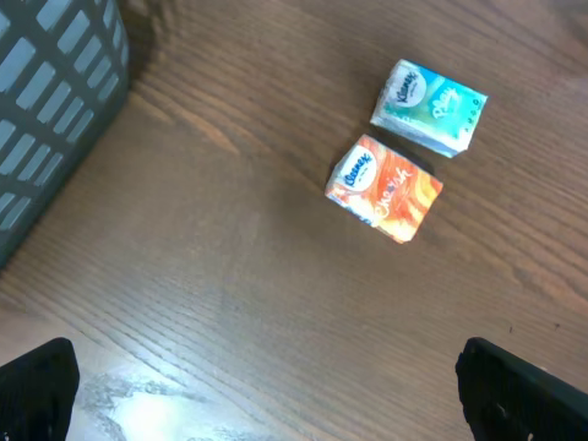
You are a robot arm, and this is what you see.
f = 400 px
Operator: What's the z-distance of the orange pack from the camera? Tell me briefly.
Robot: Its depth is about 298 mm.
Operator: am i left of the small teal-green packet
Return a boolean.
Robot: true
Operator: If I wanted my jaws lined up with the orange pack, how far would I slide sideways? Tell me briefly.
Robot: Probably 87 mm to the right.
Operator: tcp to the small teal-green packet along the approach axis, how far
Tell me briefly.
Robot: The small teal-green packet: 241 mm.
